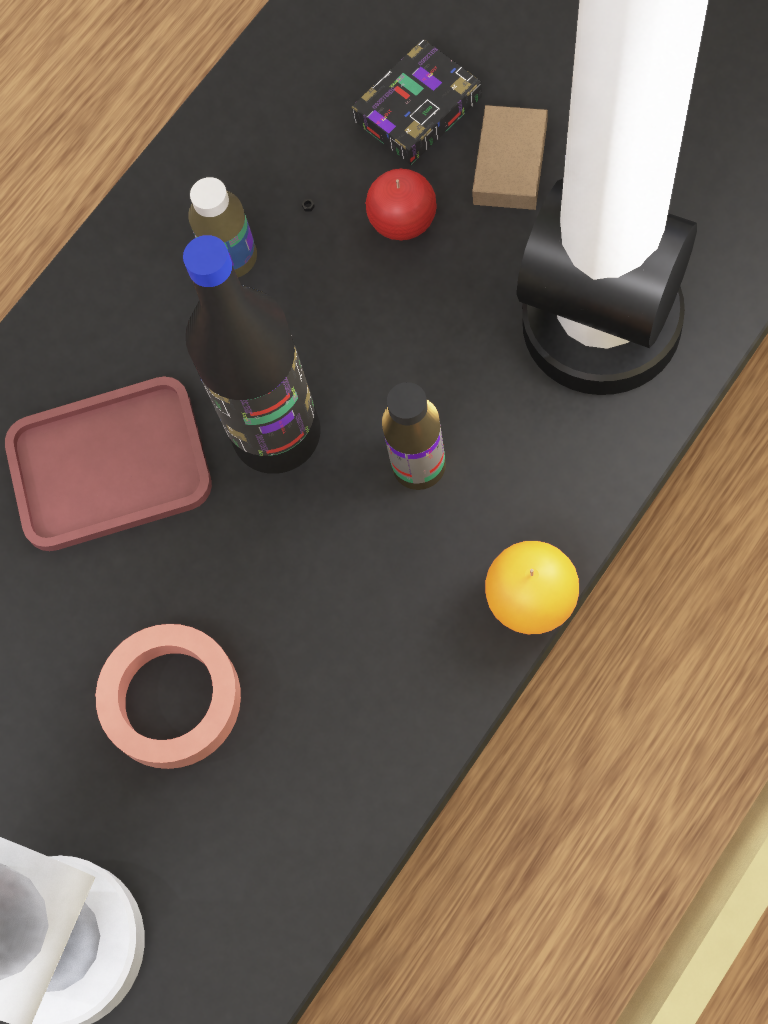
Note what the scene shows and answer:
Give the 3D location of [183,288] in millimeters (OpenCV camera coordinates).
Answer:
(-177, -197, 1383)

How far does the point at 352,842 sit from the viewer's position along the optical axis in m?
1.202

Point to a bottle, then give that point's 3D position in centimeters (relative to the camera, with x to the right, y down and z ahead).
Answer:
(222, 222), at (-13.4, -24.1, 130.6)

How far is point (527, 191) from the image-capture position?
1358 mm

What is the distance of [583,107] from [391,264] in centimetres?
35.9

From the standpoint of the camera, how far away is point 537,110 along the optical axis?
4.545 feet

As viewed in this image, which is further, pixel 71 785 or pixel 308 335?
pixel 308 335

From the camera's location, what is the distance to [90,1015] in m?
1.145

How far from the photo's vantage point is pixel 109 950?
3.795 ft

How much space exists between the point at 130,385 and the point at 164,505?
11.6 cm

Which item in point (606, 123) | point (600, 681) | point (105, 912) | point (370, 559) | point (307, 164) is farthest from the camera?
point (600, 681)

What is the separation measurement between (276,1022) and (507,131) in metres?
0.768

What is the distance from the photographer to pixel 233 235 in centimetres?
132.2

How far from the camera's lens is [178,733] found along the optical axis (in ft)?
4.084

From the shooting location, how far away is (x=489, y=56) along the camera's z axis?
1.437m

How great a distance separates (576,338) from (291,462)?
0.256 meters

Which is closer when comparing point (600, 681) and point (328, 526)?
point (328, 526)

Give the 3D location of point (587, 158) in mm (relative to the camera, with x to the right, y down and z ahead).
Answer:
(139, -242, 1075)
